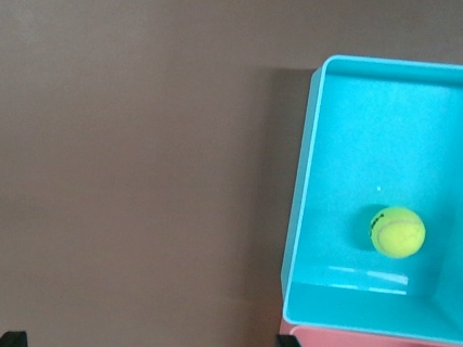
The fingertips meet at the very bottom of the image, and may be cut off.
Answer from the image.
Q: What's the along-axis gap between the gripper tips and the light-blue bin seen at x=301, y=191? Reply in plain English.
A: Ignoring sideways offset, the light-blue bin seen at x=301, y=191 is ahead of the fingertips along the tool axis by 347 mm.
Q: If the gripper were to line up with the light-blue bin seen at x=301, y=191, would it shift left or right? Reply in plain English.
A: Measured against the claw, the light-blue bin seen at x=301, y=191 lies right.
